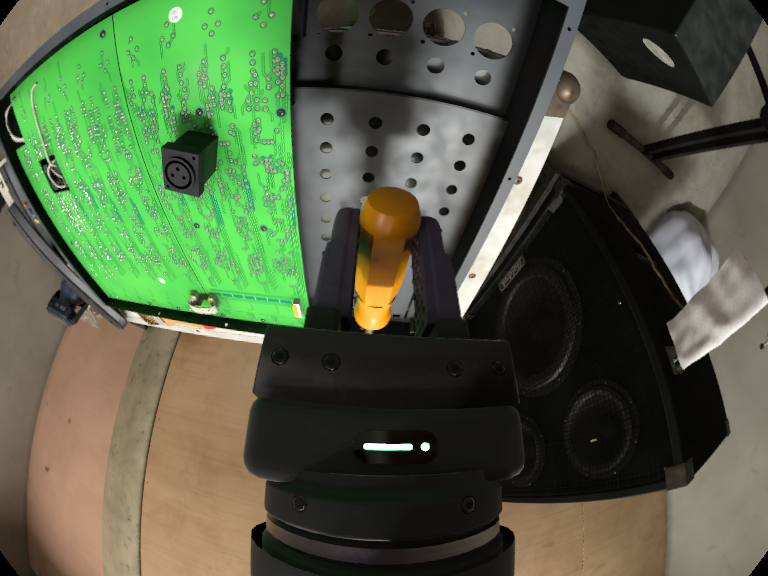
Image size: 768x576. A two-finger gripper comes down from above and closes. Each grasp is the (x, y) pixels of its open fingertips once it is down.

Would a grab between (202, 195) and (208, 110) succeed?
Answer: Yes

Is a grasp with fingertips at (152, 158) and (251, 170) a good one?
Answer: Yes

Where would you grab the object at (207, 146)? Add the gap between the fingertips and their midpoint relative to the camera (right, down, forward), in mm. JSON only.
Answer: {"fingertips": [[192, 97], [202, 203]], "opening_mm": 75, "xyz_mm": [-112, -79, 128]}

